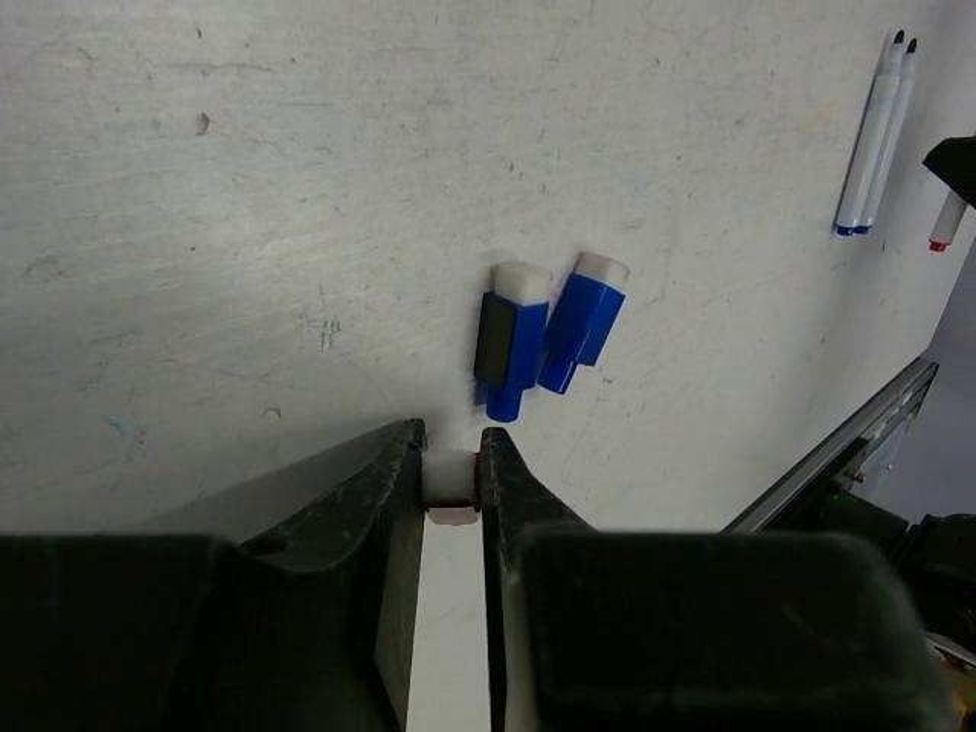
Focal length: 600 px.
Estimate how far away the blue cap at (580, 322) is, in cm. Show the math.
True span ≈ 3.3 cm
Edge pixels: (550, 389), (599, 282)
Span in the image = sqrt((599 - 550)^2 + (389 - 282)^2) = 118 px
Depth = focal length * true span / span in the image = 600 * 3.3 / 118 = 16.8 cm
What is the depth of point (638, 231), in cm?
18.3
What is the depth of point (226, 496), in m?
0.122
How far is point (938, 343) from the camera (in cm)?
64.2
